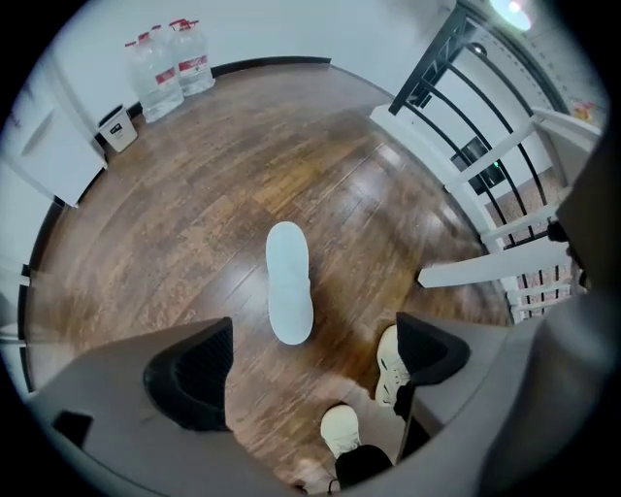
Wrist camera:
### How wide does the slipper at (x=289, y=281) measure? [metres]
It's about 0.112 metres across.

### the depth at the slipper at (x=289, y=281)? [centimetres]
Close to 37.9 centimetres.

